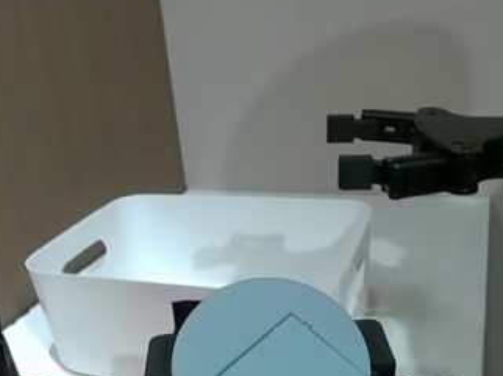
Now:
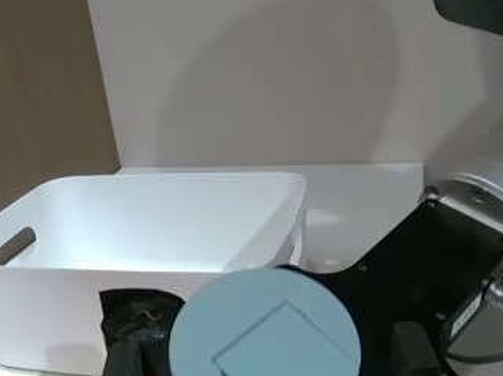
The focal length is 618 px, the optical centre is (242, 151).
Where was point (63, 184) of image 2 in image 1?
[133, 201]
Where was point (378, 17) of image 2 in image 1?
[448, 50]
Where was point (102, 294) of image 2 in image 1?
[174, 304]
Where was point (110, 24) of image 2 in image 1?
[183, 50]
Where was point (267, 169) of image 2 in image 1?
[331, 196]
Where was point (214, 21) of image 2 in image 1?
[284, 49]
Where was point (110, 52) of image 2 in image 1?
[182, 76]
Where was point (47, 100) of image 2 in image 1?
[122, 121]
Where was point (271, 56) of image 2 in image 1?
[338, 85]
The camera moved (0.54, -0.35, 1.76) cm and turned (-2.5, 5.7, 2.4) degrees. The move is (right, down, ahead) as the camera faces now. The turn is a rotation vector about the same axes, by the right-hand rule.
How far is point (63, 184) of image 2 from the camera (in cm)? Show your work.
Same point in image 1: (133, 201)
Lens distortion: small
Without the rotation = (133, 201) rotated by (2.5, -5.7, -2.4) degrees = (70, 181)
Parallax in x = 70 − 63 = 7 px, too small to triangulate
Estimated depth ≈ 68.1 cm
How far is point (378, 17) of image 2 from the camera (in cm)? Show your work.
Same point in image 1: (448, 50)
Lens distortion: small
Without the rotation = (448, 50) rotated by (2.5, -5.7, -2.4) degrees = (378, 18)
Parallax in y = 18 − 17 = 1 px, too small to triangulate
Estimated depth ≈ 86.1 cm
